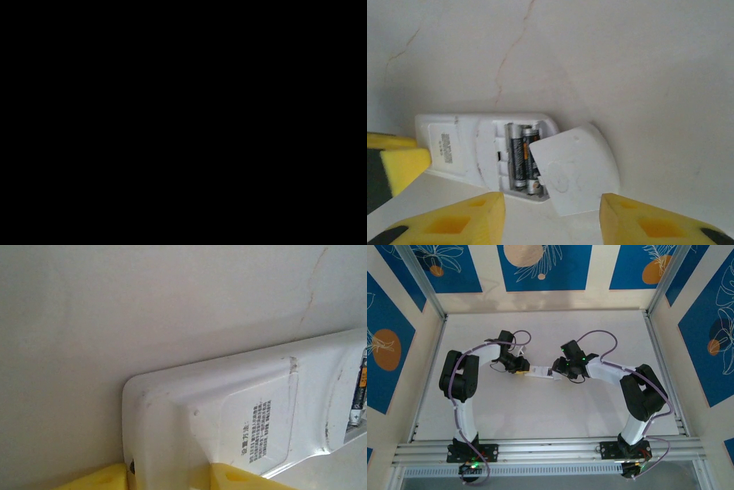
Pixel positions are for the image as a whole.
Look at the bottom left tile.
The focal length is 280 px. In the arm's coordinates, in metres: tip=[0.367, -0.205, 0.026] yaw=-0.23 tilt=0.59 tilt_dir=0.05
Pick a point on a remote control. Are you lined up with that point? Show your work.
Remote control: at (221, 417)
Going straight down, the gripper lands at: (170, 477)
Error right in the image ≈ 0.013 m
Error up in the image ≈ 0.023 m
Image right, in the arm's axes = (cos(yaw), sin(yaw)) = (cos(-0.23), sin(-0.23)) = (0.974, -0.228)
Image up, in the arm's axes = (-sin(yaw), cos(yaw)) = (0.228, 0.974)
Move = error right · image right + error up · image up = 0.013 · (0.974, -0.228) + 0.023 · (0.228, 0.974) = (0.018, 0.019) m
Goal = tip + move = (0.367, -0.205) + (0.018, 0.019) = (0.385, -0.186) m
Length of the move = √(0.018² + 0.019²) = 0.026 m
Lined up (within 0.02 m)? 0.026 ≥ 0.02, so no
